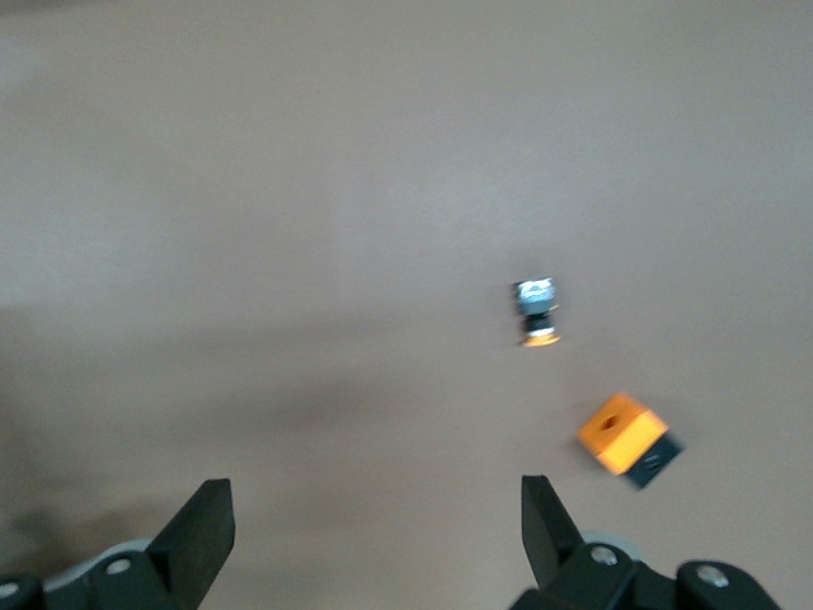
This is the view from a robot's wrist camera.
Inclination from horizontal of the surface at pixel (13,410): 0 degrees
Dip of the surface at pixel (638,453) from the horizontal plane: 5 degrees
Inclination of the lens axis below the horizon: 83 degrees
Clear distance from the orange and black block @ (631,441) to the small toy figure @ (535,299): 10.2 centimeters
